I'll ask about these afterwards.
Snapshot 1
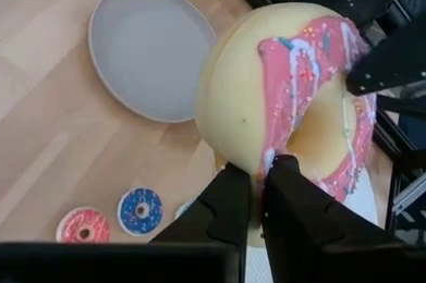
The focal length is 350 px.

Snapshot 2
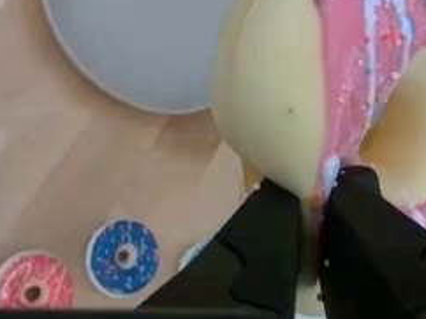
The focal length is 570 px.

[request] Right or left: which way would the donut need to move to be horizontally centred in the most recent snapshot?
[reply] Right.
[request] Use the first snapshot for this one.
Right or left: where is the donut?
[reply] Left.
